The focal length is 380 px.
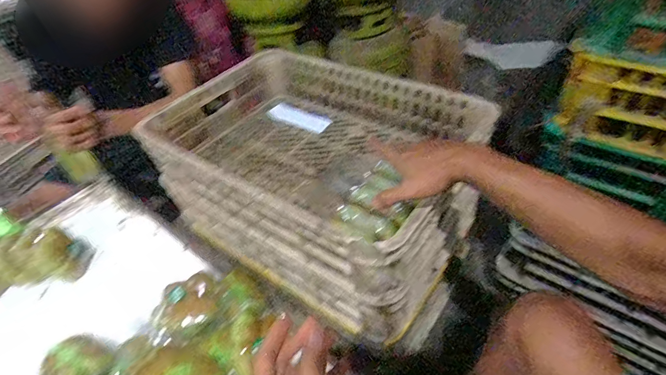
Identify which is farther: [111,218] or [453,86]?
[453,86]

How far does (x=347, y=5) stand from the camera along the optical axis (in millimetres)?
1109

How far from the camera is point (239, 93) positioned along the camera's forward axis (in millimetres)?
947

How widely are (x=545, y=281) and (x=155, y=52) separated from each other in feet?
3.48

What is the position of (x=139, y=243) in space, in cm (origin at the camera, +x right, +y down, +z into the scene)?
(-49.0, 14.2, 96.0)

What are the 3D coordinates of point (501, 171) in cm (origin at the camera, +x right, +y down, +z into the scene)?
(19.2, -1.8, 43.2)

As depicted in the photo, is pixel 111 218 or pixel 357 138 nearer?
pixel 357 138

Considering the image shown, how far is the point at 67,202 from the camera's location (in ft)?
3.60

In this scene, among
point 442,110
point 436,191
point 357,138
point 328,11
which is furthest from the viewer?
point 328,11

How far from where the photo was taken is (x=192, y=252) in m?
0.91

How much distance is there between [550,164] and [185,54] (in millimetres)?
858

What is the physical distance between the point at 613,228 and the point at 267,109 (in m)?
0.81

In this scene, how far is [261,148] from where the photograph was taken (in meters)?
0.90

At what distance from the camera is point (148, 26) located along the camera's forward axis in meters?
0.90

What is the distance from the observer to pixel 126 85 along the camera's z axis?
938 mm

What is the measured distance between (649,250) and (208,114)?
0.85 metres

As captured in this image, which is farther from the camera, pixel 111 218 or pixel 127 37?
pixel 111 218

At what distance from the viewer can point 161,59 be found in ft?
3.09

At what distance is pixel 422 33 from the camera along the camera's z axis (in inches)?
47.63

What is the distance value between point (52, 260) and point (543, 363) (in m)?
0.96

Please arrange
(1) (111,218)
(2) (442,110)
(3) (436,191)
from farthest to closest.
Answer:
(1) (111,218) → (2) (442,110) → (3) (436,191)

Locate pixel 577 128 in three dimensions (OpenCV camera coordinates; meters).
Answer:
(0.388, -0.094, 0.600)

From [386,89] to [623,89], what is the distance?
0.42 m
